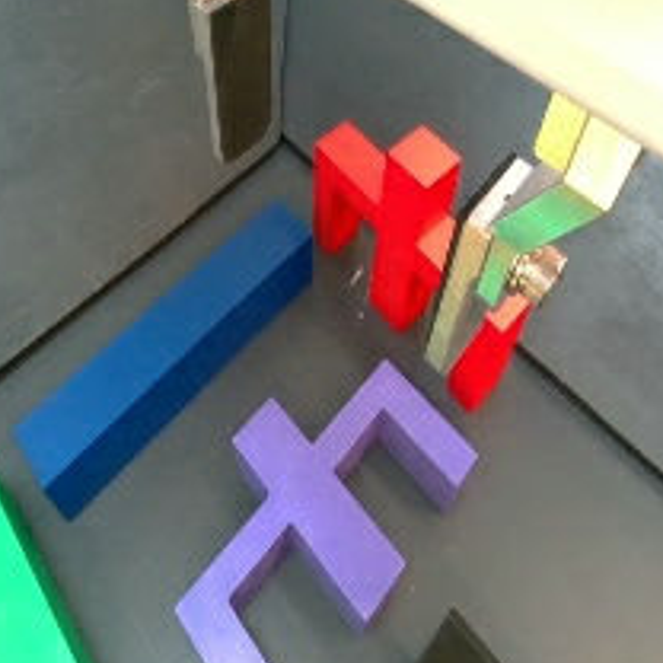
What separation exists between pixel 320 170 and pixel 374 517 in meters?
0.175

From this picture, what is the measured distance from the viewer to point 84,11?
0.326 meters

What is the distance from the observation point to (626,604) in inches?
10.88

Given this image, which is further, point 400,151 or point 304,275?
point 304,275

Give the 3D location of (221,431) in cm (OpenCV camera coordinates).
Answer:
(-6.9, 4.7, 31.0)

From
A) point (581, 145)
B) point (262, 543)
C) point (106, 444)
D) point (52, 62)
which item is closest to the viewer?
point (581, 145)

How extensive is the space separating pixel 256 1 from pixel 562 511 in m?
0.268

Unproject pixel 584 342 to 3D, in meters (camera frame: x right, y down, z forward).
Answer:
(0.160, 0.005, 0.323)

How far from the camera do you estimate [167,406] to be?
0.987 feet

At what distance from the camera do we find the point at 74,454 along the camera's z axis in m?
0.259

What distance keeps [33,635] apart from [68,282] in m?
0.180

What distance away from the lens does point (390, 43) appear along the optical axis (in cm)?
38.2

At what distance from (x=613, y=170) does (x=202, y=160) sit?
0.340 m

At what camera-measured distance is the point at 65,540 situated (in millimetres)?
274

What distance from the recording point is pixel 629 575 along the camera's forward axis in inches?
11.15

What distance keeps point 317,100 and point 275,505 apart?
0.266m

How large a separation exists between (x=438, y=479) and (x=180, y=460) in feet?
0.501

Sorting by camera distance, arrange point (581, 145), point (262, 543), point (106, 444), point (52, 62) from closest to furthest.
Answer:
point (581, 145)
point (262, 543)
point (106, 444)
point (52, 62)

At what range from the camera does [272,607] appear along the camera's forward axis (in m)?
0.265

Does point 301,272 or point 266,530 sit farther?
point 301,272

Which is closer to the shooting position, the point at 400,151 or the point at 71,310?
the point at 400,151

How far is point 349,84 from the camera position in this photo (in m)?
0.402

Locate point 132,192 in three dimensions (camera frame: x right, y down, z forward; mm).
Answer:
(-146, -76, 357)
